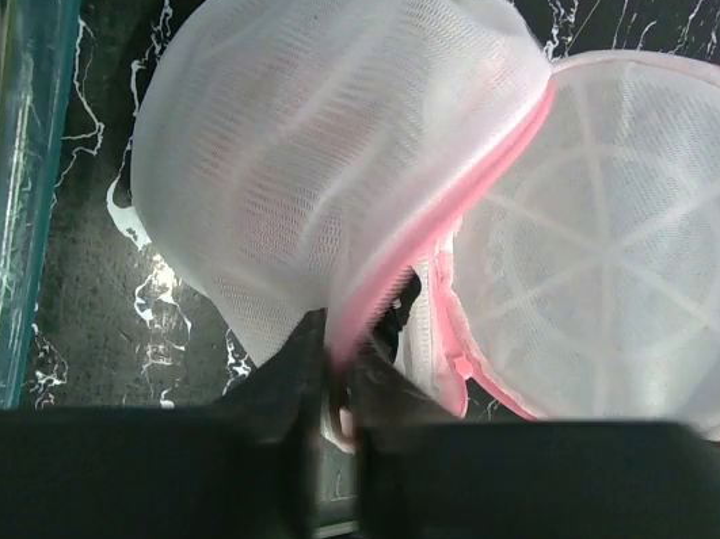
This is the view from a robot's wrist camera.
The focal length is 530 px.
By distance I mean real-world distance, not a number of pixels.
The point at <339, 239> and the point at <582, 194> are 10.6 centimeters apart.
The photo places the point at <712, 411> at a depth of 17.7 centimeters.
The estimated depth of the point at <582, 194> from the camera is 19.1 centimeters.
